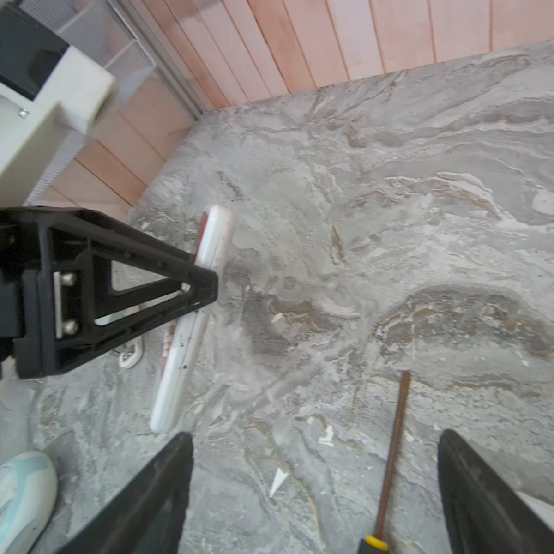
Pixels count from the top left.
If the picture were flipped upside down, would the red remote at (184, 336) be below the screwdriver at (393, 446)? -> yes
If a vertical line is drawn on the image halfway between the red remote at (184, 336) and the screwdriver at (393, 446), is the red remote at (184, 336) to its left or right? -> left
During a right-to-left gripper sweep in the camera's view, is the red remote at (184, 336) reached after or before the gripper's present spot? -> after
